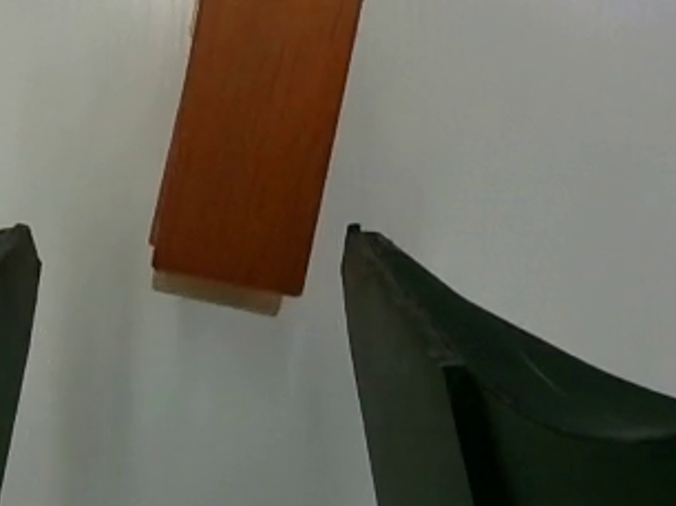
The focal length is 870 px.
From where this photo was taken, how far away is the surface at (431, 443)? Round it.
Answer:
9 cm.
The surface at (202, 208) — depth? Round it.
Answer:
16 cm.
Could you estimate how far the surface at (164, 9) is from the camera? Round it.
Answer:
26 cm.
The surface at (76, 142) from the surface at (202, 208), distance? Round it.
Answer:
13 cm.
